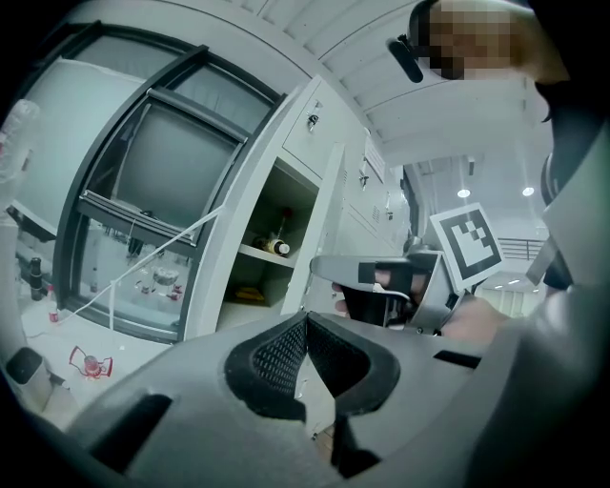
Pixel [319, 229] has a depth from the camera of 18.3 cm.
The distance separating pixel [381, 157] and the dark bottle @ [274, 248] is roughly 73.6 cm.
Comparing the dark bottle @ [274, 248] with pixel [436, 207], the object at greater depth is pixel [436, 207].
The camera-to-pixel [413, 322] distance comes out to 8.8 cm.
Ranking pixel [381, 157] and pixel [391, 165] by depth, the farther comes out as pixel [391, 165].
